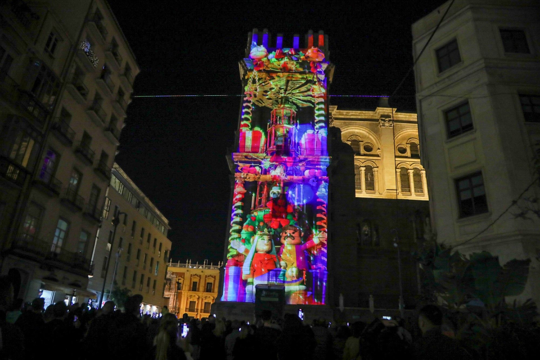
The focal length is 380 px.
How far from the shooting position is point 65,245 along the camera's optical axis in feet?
79.5

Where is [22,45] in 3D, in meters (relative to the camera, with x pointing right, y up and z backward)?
(-12.93, 7.04, -19.86)

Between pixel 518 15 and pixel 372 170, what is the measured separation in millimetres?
29992

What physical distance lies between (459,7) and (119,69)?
2465cm

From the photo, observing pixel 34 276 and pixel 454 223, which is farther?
pixel 34 276

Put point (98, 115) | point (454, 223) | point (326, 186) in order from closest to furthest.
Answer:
point (454, 223)
point (98, 115)
point (326, 186)

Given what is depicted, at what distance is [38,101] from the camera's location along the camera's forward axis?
67.9 ft

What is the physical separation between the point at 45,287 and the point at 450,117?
24079 mm

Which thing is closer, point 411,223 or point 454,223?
point 454,223

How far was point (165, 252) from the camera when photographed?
6262 centimetres

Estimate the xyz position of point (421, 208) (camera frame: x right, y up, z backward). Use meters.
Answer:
(15.75, -3.01, -39.56)

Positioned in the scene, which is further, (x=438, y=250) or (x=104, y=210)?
(x=104, y=210)

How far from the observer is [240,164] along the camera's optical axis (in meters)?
33.2

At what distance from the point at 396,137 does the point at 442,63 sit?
3132 centimetres

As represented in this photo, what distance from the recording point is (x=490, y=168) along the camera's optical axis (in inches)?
615

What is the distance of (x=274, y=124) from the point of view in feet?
115

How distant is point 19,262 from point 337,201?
27.3 m

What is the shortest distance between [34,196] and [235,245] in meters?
14.6

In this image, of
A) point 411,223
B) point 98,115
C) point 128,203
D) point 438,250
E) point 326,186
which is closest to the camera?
point 438,250

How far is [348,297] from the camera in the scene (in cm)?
3397

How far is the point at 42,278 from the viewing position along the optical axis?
21.7 metres

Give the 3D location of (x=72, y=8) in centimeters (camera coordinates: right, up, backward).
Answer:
(-1294, 1125, -2486)

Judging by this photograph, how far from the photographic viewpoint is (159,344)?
4.80m
